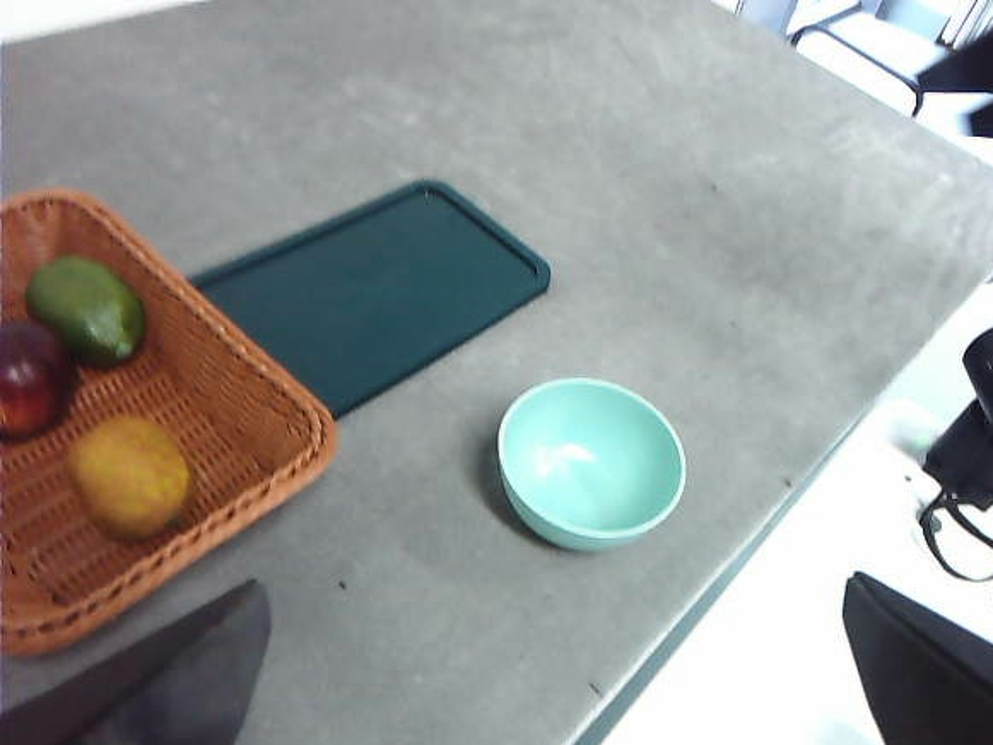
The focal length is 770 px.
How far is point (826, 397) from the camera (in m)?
0.64
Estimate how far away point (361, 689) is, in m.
0.42
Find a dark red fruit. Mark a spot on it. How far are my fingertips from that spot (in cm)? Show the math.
Where the fingertips would meet: pixel (565, 597), depth ≈ 12.3 cm
Dark red fruit: pixel (31, 375), depth ≈ 43.4 cm
Forward = object depth − fingertip depth = 43.4 − 12.3 = 31.1 cm
Right of the fingertips ≈ -29.5 cm
Down from the fingertips ≈ -5.0 cm
Straight-line distance = √(forward² + right² + down²) = √(31.1² + (-29.5)² + (-5.0)²) = 43.2 cm
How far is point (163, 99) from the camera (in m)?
0.70
